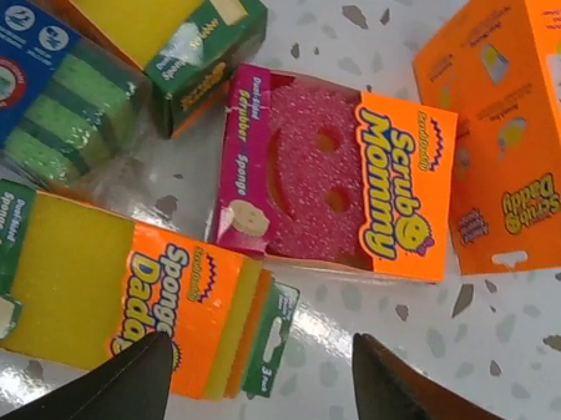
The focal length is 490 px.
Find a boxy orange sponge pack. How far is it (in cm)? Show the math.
Location: (335, 172)
Edges: (223, 156), (449, 189)
Size in pixels = sqrt((449 - 223)**2 + (189 - 156)**2) = 228 px
Physical size ~ 13.1 cm
Distance = focal length * physical size / size in pixels = 490 * 13.1 / 228 = 28.2 cm
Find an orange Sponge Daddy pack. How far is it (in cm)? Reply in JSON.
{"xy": [519, 65], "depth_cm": 24.1}
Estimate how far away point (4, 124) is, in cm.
20.5
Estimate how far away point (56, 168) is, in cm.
21.0
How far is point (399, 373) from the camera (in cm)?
10.7
